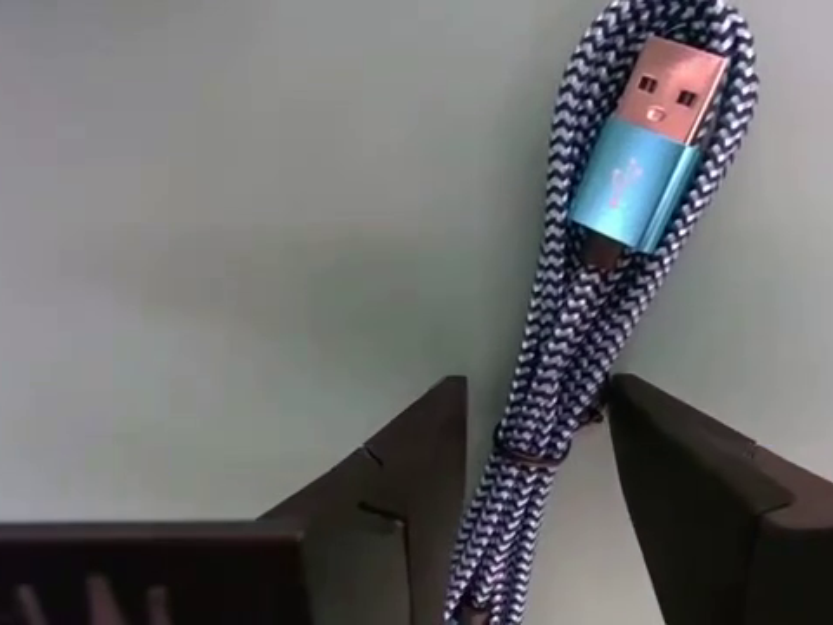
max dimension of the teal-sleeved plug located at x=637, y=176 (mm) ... 30
